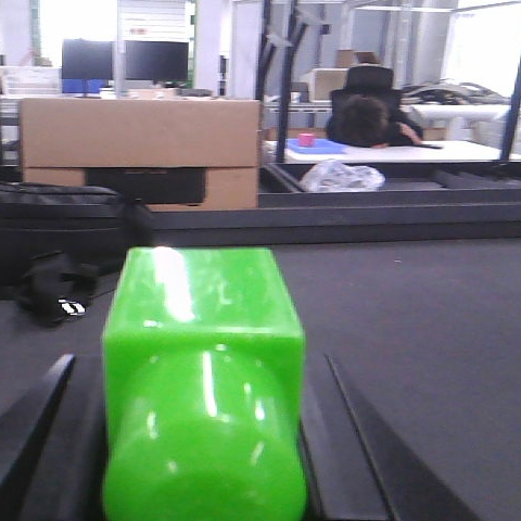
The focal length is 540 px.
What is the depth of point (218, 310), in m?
0.093
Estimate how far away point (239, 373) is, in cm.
8.4
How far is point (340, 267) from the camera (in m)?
0.982
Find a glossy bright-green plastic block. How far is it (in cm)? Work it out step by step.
Position in the image: (204, 335)
Opposite edges: (105, 384), (301, 384)
Size in the image = 301 − 105 = 196 px
Real size ≈ 3.2 cm
Depth = focal length × real size ÷ size in the image = 540 × 3.2 ÷ 196 = 8.8 cm
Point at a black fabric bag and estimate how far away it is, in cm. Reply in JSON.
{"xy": [30, 243], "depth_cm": 85.9}
